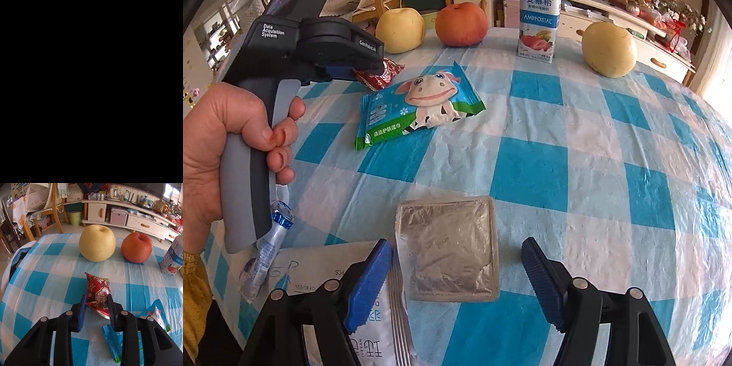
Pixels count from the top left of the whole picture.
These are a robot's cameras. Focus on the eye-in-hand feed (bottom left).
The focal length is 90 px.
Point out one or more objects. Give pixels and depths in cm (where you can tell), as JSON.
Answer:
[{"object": "yogurt bottle", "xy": [175, 256]}, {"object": "yellow pear", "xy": [97, 244], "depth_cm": 14.9}, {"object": "red apple", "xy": [137, 247], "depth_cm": 15.4}, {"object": "cabinet", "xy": [135, 223], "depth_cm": 93.0}, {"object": "red snack wrapper", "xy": [98, 290], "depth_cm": 12.8}]

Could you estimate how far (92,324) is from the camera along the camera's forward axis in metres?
0.123

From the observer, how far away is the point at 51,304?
0.143 m

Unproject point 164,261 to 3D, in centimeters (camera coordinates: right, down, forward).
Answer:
(19.3, -3.4, 16.8)

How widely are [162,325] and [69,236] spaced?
0.337 m

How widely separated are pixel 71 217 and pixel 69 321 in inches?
57.54

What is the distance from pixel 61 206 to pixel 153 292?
145.4 cm

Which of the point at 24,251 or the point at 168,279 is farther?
the point at 24,251

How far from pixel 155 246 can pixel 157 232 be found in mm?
1154

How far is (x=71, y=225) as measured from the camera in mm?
1276

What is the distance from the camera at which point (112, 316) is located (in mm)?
79

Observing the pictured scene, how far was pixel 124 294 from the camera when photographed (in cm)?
15.0

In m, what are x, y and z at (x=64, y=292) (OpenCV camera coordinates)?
(-0.051, 0.033, 0.157)

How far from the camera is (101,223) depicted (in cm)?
108.3

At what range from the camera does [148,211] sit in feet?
2.398

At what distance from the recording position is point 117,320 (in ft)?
0.232

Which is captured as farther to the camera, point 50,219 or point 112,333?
point 50,219

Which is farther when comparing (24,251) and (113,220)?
(113,220)
